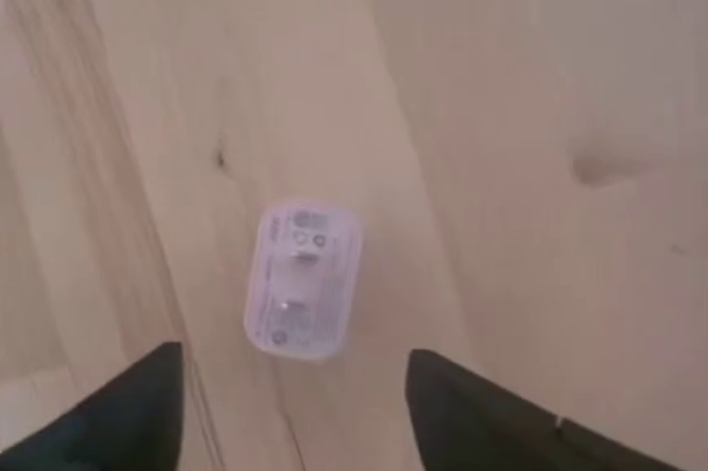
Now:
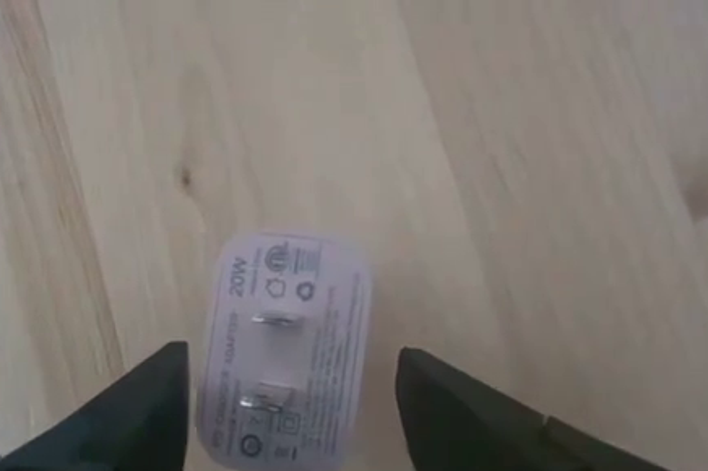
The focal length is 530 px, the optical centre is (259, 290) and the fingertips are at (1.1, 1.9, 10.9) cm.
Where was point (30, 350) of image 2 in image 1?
[105, 298]
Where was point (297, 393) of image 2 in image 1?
[312, 303]
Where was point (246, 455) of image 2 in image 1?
[276, 343]
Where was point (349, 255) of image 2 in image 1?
[347, 219]
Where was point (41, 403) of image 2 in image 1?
[117, 340]
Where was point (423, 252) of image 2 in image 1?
[393, 212]
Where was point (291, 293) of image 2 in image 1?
[310, 241]
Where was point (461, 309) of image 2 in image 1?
[422, 252]
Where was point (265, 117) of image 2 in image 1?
[278, 112]
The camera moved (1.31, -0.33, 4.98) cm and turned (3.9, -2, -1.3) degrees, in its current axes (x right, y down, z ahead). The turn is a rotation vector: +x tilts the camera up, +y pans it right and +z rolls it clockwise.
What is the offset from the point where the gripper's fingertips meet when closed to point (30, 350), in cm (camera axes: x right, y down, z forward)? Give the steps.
Match in image 1: (105, 298)
Lens distortion: small
Without the rotation = (105, 298) rotated by (-3.9, 2, 1.3) degrees = (124, 331)
Parallax in x = 124 - 30 = 94 px
Pixels from centre = 124 - 259 = -135 px
Depth = (focal length * move right - pixels from centre * move ahead) / parallax = (530 * 1.31 - (-135) * 4.98) / 94 = (694.3 - (-672.3)) / 94 = 1366.6 / 94 = 14.5 cm
Right of the camera = (x - centre x) * depth / focal length = (30 - 259) * 14.5 / 530 = -6.3 cm
Down from the camera = (y - centre y) * depth / focal length = (350 - 290) * 14.5 / 530 = 1.6 cm
From the fingertips = (right, down, depth) - fingertips = (-6.3, 1.6, 14.5) - (1.1, 1.9, 10.9) = (-7.4, -0.3, 3.6) cm
Would the fingertips close on that exact spot? no
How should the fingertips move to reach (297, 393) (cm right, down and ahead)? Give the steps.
Match in image 1: (312, 303)
Lens distortion: small
Without the rotation = (312, 303) rotated by (-3.9, 2, 1.3) degrees = (330, 341)
Parallax in y = 341 - 393 = -52 px
Pixels from centre = 341 - 290 = 51 px
Depth = (focal length * move down - pixels from centre * move ahead) / parallax = (530 * (-0.33) - 51 * 4.98) / (-52) = (-174.9 - 253.98) / (-52) = -428.88 / (-52) = 8.2 cm
Right of the camera = (x - centre x) * depth / focal length = (297 - 259) * 8.2 / 530 = 0.6 cm
Down from the camera = (y - centre y) * depth / focal length = (393 - 290) * 8.2 / 530 = 1.6 cm
From the fingertips = (right, down, depth) - fingertips = (0.6, 1.6, 8.2) - (1.1, 1.9, 10.9) = (-0.5, -0.3, -2.7) cm
Would the fingertips close on that exact spot? maybe
